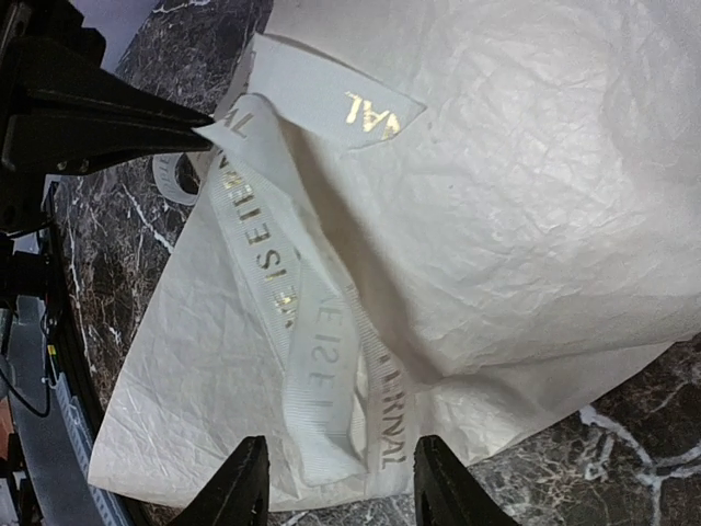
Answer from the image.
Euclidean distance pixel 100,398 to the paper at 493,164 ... 40.8 centimeters
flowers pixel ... no flowers in this image
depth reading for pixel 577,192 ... 7.7 centimeters
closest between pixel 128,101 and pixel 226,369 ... pixel 128,101
